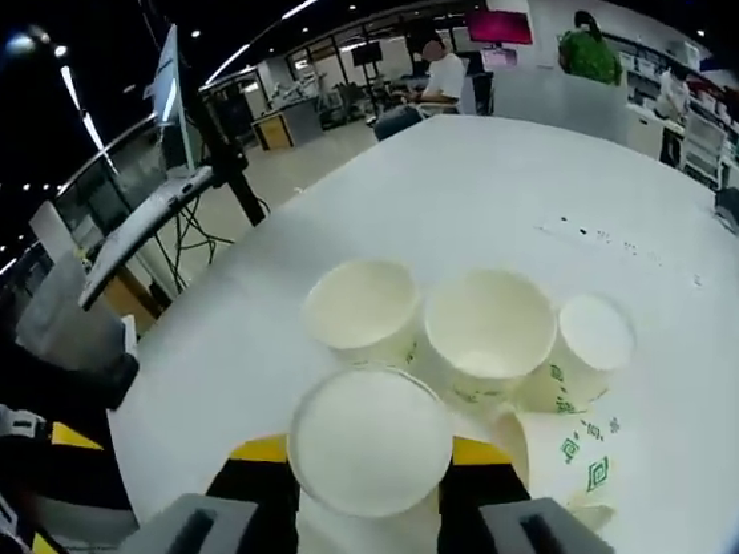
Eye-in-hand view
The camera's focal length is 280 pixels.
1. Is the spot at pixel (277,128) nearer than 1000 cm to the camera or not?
Yes
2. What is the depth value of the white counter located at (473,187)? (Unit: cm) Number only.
41
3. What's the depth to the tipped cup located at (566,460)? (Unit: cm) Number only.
9
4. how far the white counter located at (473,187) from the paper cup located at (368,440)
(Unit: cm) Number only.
42
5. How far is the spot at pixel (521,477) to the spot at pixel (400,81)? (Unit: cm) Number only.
427
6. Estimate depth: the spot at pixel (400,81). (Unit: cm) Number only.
322
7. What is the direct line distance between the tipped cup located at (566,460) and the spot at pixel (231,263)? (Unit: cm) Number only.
48
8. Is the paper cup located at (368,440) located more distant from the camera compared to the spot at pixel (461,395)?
No
